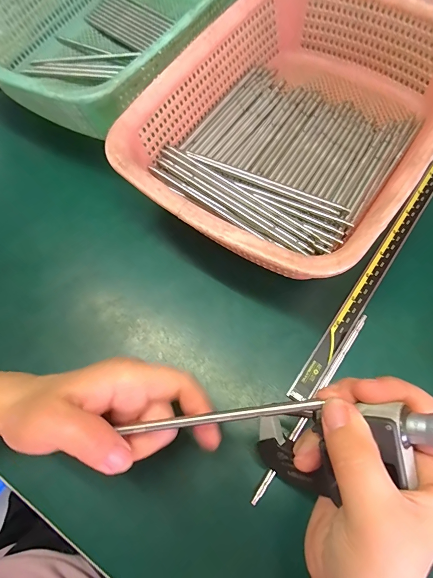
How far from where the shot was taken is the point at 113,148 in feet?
0.92

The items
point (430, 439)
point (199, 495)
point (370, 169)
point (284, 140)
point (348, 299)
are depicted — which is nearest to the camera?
point (430, 439)

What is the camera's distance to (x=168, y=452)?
27.1cm

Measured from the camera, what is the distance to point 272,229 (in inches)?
11.07

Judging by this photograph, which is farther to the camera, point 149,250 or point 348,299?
point 149,250

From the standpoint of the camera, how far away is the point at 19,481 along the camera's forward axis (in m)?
0.25

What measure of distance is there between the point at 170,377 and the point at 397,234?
23.2 cm

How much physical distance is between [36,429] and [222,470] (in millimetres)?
144

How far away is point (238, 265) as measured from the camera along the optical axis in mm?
315

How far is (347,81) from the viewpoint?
0.38 m

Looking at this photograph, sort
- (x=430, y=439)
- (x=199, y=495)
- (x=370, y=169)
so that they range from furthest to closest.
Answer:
(x=370, y=169), (x=199, y=495), (x=430, y=439)

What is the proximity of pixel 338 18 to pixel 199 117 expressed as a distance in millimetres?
173

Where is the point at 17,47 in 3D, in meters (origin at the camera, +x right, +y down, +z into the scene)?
(-0.223, -0.270, 0.422)

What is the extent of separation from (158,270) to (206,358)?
0.313 ft

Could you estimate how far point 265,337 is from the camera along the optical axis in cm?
27.9

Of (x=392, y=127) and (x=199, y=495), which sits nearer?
(x=199, y=495)

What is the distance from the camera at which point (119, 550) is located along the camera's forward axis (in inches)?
9.33

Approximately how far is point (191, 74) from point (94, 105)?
9.2 cm

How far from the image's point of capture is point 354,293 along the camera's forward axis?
28.2 cm

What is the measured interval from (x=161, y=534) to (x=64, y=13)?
0.56 meters

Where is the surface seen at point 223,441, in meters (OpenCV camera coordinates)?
(0.006, 0.121, 0.267)

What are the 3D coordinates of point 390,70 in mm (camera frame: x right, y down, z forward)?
(180, -224, 358)

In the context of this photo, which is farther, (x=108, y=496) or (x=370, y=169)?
(x=370, y=169)
